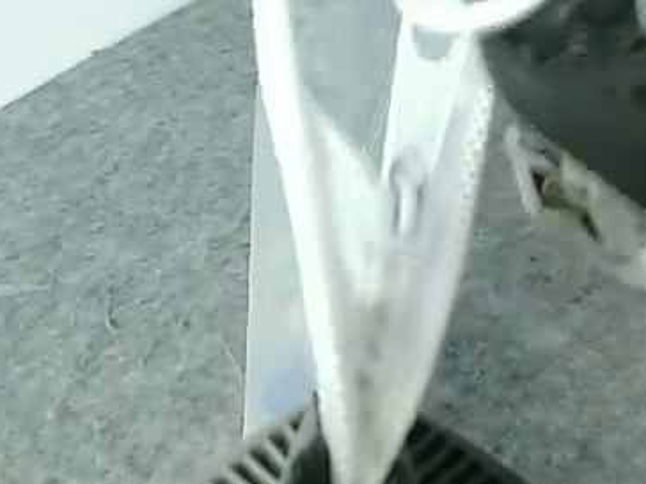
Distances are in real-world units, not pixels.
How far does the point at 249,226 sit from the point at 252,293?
0.095 ft

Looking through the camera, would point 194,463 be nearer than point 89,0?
Yes

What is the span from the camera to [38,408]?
0.291m

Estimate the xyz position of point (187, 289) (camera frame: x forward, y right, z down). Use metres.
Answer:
(0.297, -0.049, 0.018)

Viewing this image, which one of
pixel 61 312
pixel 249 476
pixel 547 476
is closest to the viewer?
pixel 249 476

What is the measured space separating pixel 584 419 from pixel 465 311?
5.3cm

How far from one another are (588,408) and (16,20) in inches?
12.36

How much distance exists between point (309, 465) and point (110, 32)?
0.312 metres

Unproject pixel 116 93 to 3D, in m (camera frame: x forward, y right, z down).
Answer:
(0.359, -0.087, -0.063)

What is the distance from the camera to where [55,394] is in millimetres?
291

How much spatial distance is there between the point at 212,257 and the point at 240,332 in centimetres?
3.4

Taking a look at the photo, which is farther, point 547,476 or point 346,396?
point 547,476

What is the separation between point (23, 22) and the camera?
15.64 inches

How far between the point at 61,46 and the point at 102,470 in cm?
20.2

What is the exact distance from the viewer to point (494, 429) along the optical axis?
24.6 cm

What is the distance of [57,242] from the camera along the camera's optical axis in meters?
0.326

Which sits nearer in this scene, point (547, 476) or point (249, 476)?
point (249, 476)

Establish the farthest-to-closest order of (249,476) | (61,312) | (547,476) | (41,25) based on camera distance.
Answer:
(41,25)
(61,312)
(547,476)
(249,476)

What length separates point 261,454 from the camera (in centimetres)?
10.8

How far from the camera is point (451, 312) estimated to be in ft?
0.881

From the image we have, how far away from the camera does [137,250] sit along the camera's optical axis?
0.311 m

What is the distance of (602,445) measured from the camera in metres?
0.235

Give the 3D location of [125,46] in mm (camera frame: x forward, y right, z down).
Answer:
(372, -86, -85)
